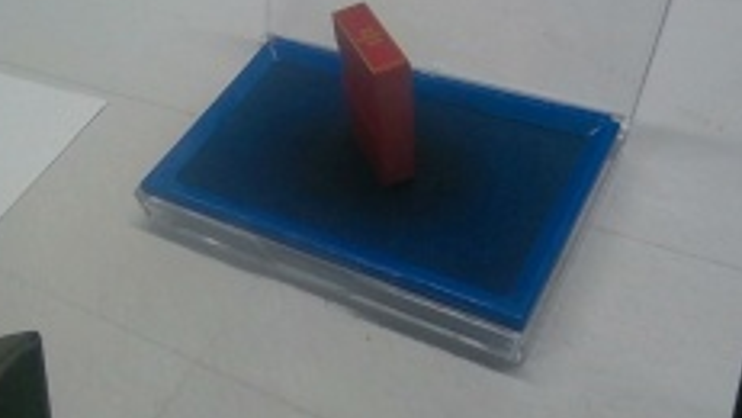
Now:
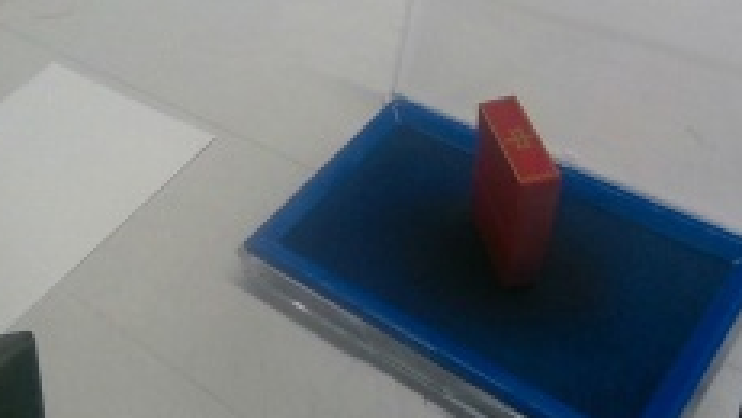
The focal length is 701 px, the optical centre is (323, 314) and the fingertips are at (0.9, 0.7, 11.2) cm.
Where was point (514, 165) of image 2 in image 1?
[367, 60]
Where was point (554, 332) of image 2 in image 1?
[433, 218]
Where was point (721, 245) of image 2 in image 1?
[574, 122]
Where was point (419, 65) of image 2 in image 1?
[288, 7]
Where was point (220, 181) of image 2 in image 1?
[115, 140]
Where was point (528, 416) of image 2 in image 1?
[419, 295]
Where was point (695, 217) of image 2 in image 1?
[549, 101]
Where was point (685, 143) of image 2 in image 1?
[540, 44]
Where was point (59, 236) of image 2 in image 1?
out of view
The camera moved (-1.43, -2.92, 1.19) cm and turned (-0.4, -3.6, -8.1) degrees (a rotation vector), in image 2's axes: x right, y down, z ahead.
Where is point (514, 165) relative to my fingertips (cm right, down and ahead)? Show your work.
Same point in image 1: (367, 60)
Lens distortion: small
Corrected for the turn = (367, 60) rotated by (0.4, 3.6, 8.1) degrees = (448, 64)
Shift in y = 64 - 165 = -101 px
Pixels from centre = 64 - 314 = -250 px
Depth = (focal length · move down - pixels from centre · move ahead) / shift = (701 · (-2.92) - (-250) · 1.19) / (-101) = (-2046.92 - (-297.5)) / (-101) = -1749.42 / (-101) = 17.3 cm
Right of the camera = (x - centre x) · depth / focal length = (514 - 323) · 17.3 / 701 = 4.7 cm
Down from the camera = (y - centre y) · depth / focal length = (165 - 314) · 17.3 / 701 = -3.7 cm
From the fingertips = (right, down, depth) - fingertips = (4.7, -3.7, 17.3) - (0.9, 0.7, 11.2) = (3.8, -4.4, 6.1) cm
Between the fingers? no
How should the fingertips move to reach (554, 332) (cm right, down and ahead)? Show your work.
Same point in image 1: (433, 218)
Lens distortion: small
Corrected for the turn = (433, 218) rotated by (0.4, 3.6, 8.1) degrees = (492, 232)
Shift in y = 232 - 332 = -100 px
Pixels from centre = 232 - 314 = -82 px
Depth = (focal length · move down - pixels from centre · move ahead) / shift = (701 · (-2.92) - (-82) · 1.19) / (-100) = (-2046.92 - (-97.58)) / (-100) = -1949.34 / (-100) = 19.5 cm
Right of the camera = (x - centre x) · depth / focal length = (554 - 323) · 19.5 / 701 = 6.4 cm
Down from the camera = (y - centre y) · depth / focal length = (332 - 314) · 19.5 / 701 = 0.5 cm
From the fingertips = (right, down, depth) - fingertips = (6.4, 0.5, 19.5) - (0.9, 0.7, 11.2) = (5.5, -0.2, 8.3) cm
Between the fingers? no
